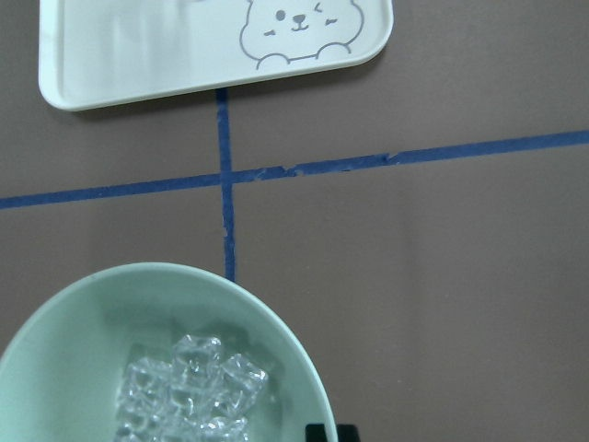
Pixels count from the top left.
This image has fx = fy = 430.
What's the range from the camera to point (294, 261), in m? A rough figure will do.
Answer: 0.34 m
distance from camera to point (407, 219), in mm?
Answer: 325 mm
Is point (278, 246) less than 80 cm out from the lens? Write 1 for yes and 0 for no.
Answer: 1
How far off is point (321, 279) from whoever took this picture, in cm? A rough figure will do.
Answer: 33 cm
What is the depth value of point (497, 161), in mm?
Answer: 318 mm
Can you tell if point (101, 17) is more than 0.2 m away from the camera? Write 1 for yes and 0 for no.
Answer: 1
